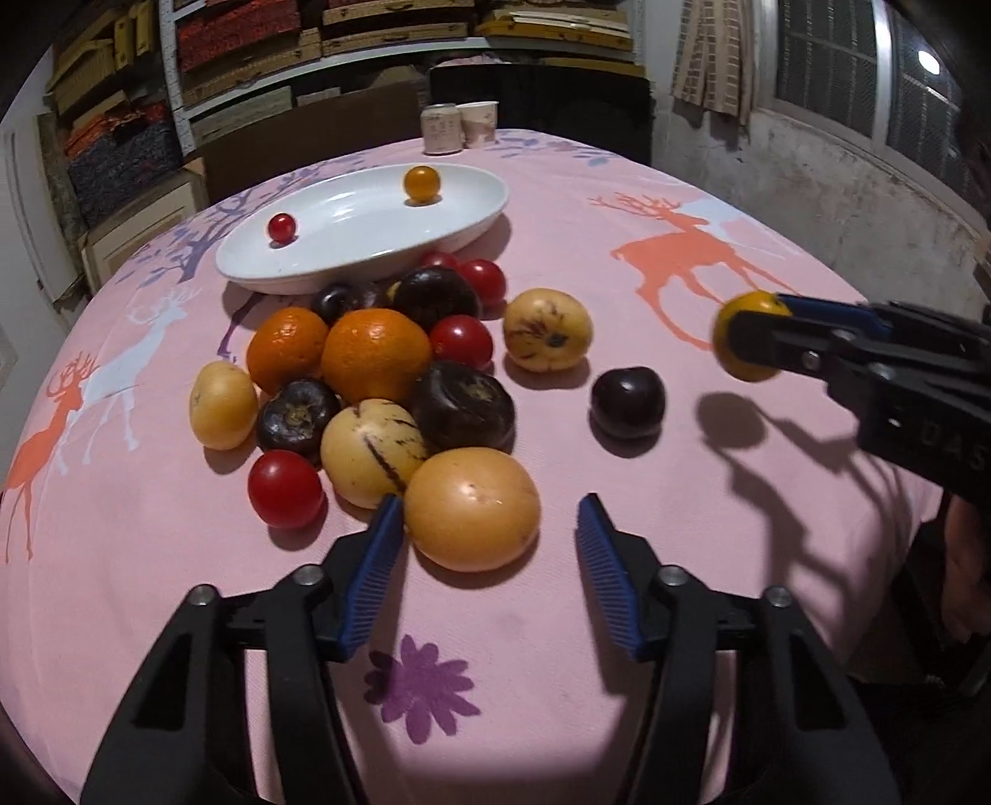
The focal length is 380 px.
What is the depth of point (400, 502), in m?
0.117
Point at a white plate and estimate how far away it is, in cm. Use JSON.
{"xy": [359, 225], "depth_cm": 30.7}
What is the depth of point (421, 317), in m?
0.177
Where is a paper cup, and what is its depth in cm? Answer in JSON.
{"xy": [480, 116], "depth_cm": 49.6}
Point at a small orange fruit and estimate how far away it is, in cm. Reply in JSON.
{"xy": [376, 353], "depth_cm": 14.0}
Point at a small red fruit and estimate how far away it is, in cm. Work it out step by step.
Position in the image: (459, 339)
Edges: (431, 331), (493, 348)
Apparent size = √((493 − 431)² + (348 − 331)²) = 64 px
True size ≈ 2.9 cm
Distance = focal length × true size / apparent size = 380 × 2.9 / 64 = 17.2 cm
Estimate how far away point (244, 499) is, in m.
0.138
